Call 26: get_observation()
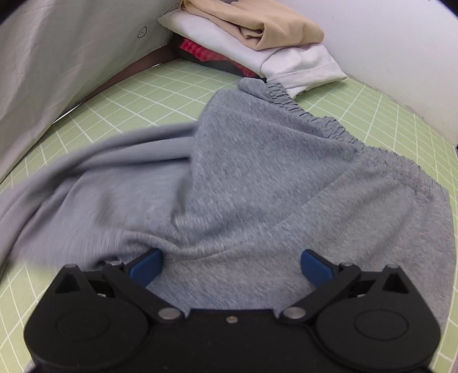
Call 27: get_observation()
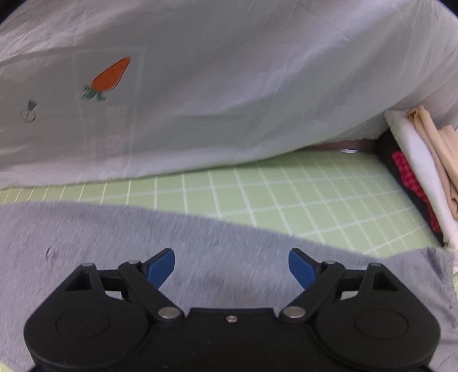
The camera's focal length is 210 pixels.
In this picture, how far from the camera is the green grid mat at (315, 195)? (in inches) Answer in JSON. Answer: {"answer_in": 11.8}
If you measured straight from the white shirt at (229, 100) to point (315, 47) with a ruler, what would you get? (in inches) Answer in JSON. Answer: {"answer_in": 4.8}
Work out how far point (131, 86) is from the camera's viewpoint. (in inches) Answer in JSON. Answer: {"answer_in": 7.7}
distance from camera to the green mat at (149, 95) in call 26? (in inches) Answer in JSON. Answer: {"answer_in": 12.3}
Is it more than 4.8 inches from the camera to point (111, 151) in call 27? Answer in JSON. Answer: {"answer": true}
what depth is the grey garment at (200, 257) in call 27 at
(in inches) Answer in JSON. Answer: {"answer_in": 8.4}
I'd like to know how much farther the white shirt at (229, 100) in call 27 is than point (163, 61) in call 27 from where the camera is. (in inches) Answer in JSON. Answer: {"answer_in": 2.1}
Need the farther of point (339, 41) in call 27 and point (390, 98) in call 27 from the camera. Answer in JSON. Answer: {"answer": "point (390, 98) in call 27"}
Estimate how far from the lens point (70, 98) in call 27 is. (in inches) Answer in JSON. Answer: {"answer_in": 7.0}
